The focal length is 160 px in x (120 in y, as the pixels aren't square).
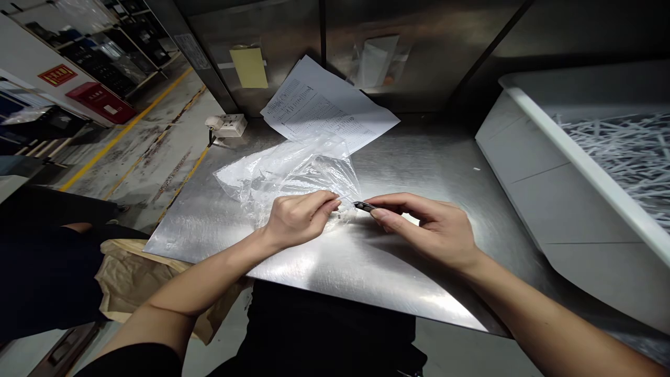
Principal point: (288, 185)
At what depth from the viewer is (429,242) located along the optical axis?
0.171 m

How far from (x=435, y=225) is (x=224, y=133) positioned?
0.534 metres

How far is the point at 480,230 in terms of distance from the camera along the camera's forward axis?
26.0 centimetres

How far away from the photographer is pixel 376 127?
0.402 meters

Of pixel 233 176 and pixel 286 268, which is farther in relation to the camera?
pixel 233 176

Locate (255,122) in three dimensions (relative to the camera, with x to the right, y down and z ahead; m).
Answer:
(-0.105, -0.265, 0.516)

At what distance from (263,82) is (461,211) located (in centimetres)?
48.2

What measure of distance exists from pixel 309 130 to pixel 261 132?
148 mm

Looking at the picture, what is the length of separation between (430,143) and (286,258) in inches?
17.42

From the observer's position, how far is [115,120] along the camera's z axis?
2.119 m

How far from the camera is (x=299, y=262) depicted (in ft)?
0.919

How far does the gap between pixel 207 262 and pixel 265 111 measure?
0.481 m

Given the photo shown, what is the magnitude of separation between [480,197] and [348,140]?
11.33 inches

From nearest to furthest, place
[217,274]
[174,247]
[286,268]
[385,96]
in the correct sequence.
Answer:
[217,274], [286,268], [174,247], [385,96]

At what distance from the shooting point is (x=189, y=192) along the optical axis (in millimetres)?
412

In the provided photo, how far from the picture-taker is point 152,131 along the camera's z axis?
209.4 cm

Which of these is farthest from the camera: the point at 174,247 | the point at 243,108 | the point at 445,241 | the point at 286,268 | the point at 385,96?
the point at 243,108

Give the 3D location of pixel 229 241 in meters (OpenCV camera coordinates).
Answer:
(-0.117, 0.148, 0.326)

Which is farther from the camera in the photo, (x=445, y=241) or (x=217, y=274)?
(x=217, y=274)

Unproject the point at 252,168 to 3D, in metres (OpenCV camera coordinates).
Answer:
(-0.090, -0.058, 0.407)

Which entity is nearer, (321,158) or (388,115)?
(321,158)

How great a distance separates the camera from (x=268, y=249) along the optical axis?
0.236 metres

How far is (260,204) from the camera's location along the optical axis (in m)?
0.347
